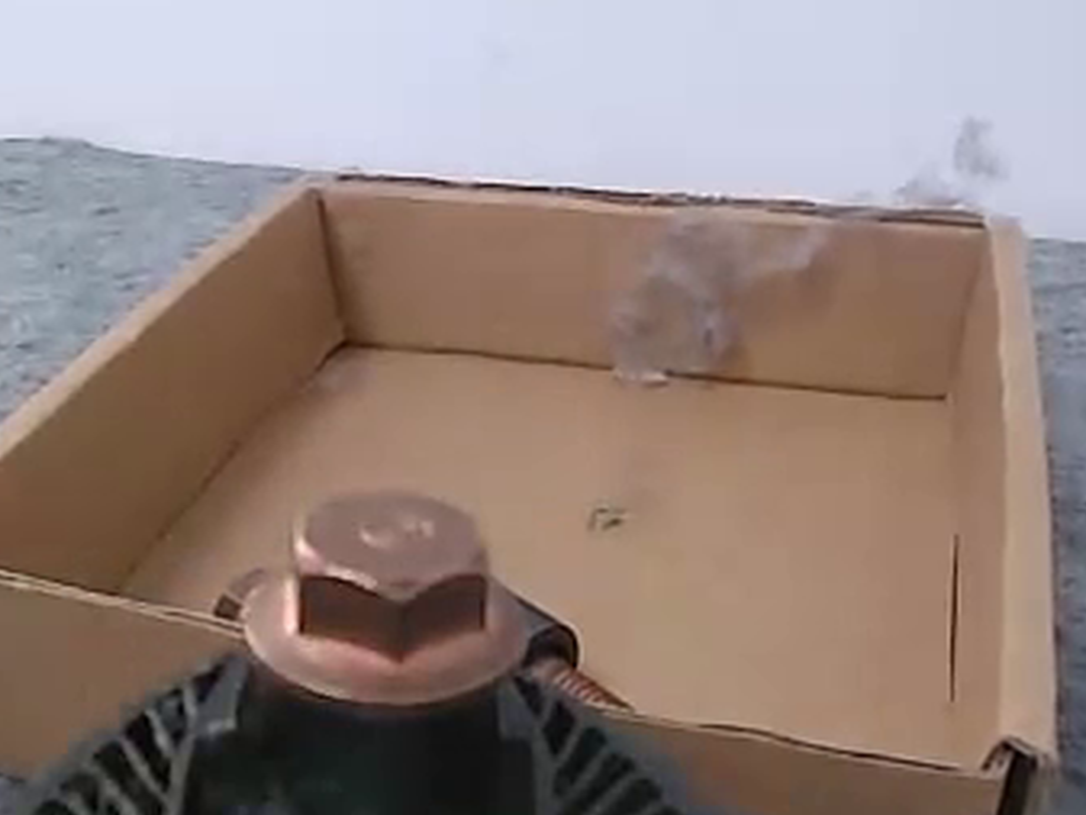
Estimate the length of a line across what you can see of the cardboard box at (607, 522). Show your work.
Actual span: about 15.9 cm
Endpoints: (40, 390), (1047, 625)
Span in pixels = sqrt((1047 - 40)^2 + (625 - 390)^2) = 1034 px
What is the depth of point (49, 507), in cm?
23.8
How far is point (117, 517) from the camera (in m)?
0.258
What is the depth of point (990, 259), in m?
0.273
